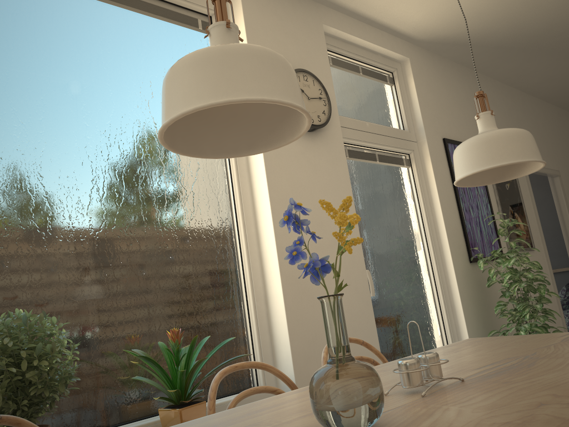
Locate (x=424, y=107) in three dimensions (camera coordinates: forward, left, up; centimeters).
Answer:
(386, -110, 81)

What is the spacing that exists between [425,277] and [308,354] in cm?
138

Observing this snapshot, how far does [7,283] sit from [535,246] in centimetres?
436

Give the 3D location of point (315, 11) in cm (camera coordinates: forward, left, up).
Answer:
(322, -20, 129)

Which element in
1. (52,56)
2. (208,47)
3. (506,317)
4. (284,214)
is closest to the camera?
(208,47)

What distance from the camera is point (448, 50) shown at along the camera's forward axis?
164 inches

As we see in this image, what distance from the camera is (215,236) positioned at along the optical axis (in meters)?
2.48

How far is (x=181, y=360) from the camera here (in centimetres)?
199

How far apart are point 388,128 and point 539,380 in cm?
283

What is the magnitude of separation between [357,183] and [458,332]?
1324 millimetres

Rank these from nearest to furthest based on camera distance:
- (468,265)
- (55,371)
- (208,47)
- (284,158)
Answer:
(208,47)
(55,371)
(284,158)
(468,265)

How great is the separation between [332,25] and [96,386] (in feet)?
8.50

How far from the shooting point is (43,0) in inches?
86.1

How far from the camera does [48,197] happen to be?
1996mm

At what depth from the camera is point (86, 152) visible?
2.15 metres

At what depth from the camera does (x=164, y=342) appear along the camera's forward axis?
2.17 metres

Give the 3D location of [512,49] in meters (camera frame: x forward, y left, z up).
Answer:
(4.34, -2.00, 1.41)

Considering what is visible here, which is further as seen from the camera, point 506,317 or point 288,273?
point 506,317

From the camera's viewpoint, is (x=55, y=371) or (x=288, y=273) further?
(x=288, y=273)

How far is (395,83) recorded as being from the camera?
3.87 meters

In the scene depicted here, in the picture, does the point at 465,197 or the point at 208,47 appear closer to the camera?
the point at 208,47

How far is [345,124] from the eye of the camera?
3.27m

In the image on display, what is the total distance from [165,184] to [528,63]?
154 inches
